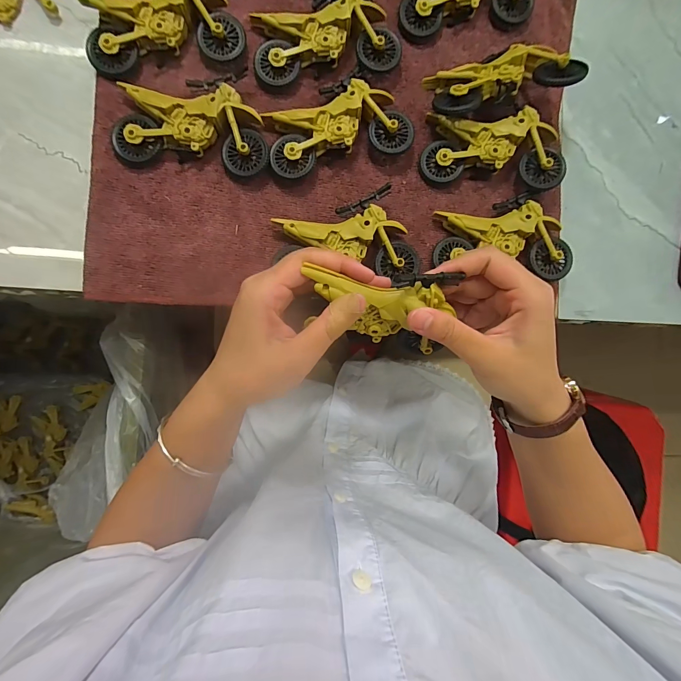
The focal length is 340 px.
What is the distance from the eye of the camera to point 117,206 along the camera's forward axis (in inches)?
10.62

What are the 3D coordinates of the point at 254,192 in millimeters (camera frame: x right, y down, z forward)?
(-70, -122, 282)

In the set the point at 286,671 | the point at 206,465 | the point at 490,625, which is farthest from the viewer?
the point at 206,465

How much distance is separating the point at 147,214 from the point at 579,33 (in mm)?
419

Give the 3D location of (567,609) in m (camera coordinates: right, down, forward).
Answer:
(0.129, 0.154, 0.196)

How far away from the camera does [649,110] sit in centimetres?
32.2

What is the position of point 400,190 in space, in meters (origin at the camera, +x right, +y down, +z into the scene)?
(0.052, -0.129, 0.294)

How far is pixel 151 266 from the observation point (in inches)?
10.79

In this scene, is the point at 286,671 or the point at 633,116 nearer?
the point at 286,671

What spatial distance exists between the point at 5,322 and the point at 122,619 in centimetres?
69.0

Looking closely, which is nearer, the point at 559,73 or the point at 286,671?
the point at 286,671

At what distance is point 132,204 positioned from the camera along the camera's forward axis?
27.1 centimetres

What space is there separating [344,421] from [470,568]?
0.189 meters

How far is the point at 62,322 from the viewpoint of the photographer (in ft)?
2.132

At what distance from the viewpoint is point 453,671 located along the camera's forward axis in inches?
6.32

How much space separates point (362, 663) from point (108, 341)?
384mm

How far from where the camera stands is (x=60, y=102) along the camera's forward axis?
274mm

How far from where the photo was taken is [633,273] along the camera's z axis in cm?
32.1

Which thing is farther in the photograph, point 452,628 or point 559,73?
point 559,73

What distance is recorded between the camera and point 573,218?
31.4 centimetres

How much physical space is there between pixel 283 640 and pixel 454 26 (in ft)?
1.487

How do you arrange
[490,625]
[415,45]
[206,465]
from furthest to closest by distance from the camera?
[415,45] → [206,465] → [490,625]

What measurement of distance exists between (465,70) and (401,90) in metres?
0.051
